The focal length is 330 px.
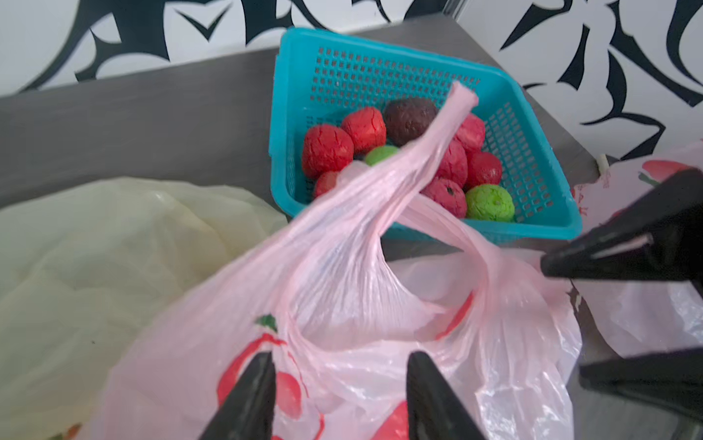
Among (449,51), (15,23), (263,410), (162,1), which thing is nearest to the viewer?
(263,410)

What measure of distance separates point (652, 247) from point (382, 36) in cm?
61.0

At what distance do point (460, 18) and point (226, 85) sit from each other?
0.614 metres

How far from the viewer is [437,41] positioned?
2.318ft

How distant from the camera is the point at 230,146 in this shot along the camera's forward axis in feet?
1.397

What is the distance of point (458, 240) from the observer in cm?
22.0

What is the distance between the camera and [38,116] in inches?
14.40

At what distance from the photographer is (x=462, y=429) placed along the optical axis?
0.236ft

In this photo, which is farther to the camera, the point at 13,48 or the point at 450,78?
the point at 450,78

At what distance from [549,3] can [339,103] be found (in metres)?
0.502

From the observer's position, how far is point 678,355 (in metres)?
0.136

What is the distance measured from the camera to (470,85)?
51.0 cm

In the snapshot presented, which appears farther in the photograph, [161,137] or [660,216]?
[161,137]

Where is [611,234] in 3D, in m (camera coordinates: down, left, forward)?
(0.006, -0.126, 0.170)

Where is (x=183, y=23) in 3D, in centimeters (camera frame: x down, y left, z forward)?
(-26.2, 23.9, 43.5)

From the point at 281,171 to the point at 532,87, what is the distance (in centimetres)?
67.2

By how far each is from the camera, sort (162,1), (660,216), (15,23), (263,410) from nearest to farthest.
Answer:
(263,410) < (660,216) < (15,23) < (162,1)

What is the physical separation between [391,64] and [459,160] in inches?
6.16

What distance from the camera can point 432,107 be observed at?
473 mm

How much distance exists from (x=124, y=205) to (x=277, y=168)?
0.433ft

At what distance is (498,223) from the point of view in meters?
0.361

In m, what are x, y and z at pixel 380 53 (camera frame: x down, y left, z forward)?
(-0.214, -0.040, 0.437)

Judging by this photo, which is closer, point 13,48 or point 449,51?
point 13,48
